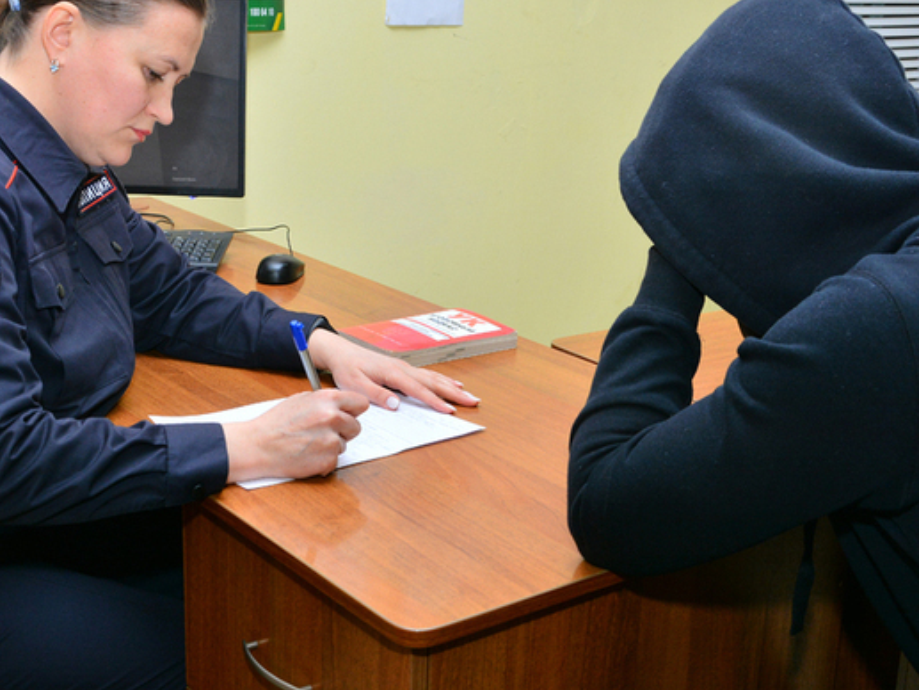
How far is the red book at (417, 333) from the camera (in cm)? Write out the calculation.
Edges: (340, 332), (516, 344)
Actual size ~ 25.4 cm
Size in pixels = sqrt((516 - 340)**2 + (344 - 332)**2) = 176 px
Focal length ~ 1120 px
Distance from the camera = focal length * actual size / size in pixels = 1120 * 25.4 / 176 = 161.6 cm
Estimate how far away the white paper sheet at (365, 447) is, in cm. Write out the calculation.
Edges: (151, 417), (482, 430)
Actual size ~ 39.2 cm
Size in pixels = sqrt((482 - 151)**2 + (430 - 417)**2) = 331 px
Distance from the camera = focal length * actual size / size in pixels = 1120 * 39.2 / 331 = 132.6 cm
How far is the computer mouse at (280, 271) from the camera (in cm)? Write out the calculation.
Edges: (256, 269), (304, 269)
Actual size ~ 8.4 cm
Size in pixels = 304 - 256 = 48 px
Distance from the camera = focal length * actual size / size in pixels = 1120 * 8.4 / 48 = 196.0 cm
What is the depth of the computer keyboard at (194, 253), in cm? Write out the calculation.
Edges: (164, 232), (232, 236)
Actual size ~ 12.6 cm
Size in pixels = sqrt((232 - 164)**2 + (236 - 232)**2) = 68 px
Distance from the camera = focal length * actual size / size in pixels = 1120 * 12.6 / 68 = 207.5 cm
